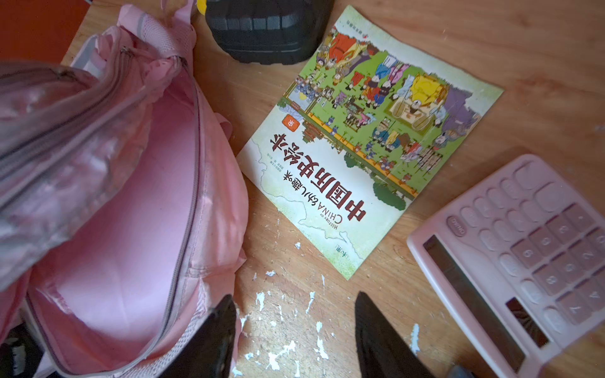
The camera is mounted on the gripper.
**To pick up the colourful cartoon picture sheet at 377,112, how wide is it across (cm)?**
about 23.3cm

**Depth reading at the colourful cartoon picture sheet at 377,112 (cm)?**
about 24.2cm

